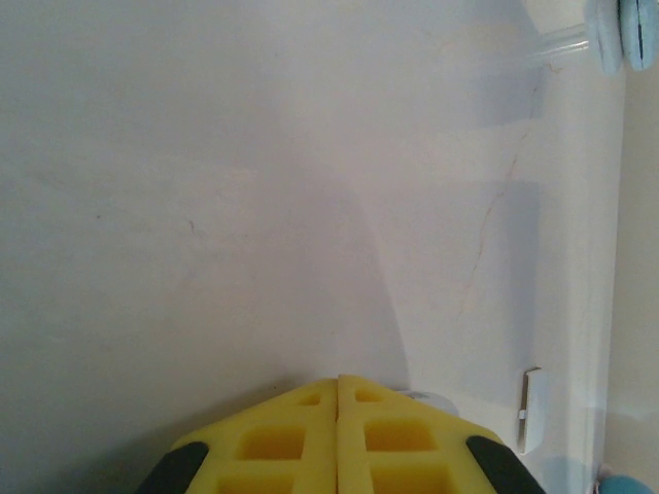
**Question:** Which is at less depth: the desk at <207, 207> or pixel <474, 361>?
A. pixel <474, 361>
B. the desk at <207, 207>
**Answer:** B. the desk at <207, 207>

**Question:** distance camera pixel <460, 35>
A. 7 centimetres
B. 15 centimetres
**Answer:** B. 15 centimetres

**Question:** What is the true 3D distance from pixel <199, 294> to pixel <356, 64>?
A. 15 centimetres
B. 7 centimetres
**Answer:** B. 7 centimetres

